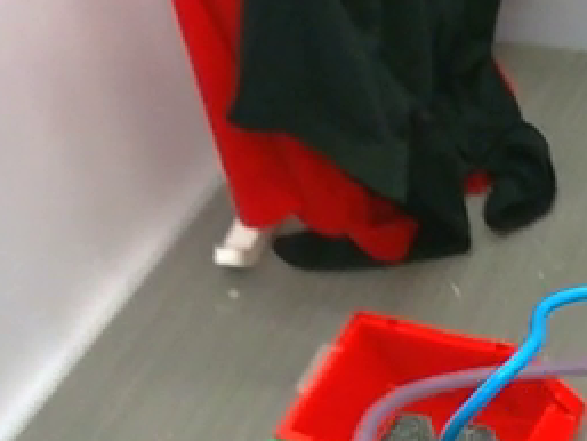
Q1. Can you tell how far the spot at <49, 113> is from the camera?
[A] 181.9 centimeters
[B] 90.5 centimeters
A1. B

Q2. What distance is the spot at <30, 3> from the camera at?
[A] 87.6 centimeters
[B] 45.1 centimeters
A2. A

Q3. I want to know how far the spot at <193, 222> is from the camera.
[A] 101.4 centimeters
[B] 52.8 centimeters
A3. A

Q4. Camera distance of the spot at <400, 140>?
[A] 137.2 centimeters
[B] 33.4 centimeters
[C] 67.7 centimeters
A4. C

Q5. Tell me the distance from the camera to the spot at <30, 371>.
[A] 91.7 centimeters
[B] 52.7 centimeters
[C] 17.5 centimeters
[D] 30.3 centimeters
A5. A

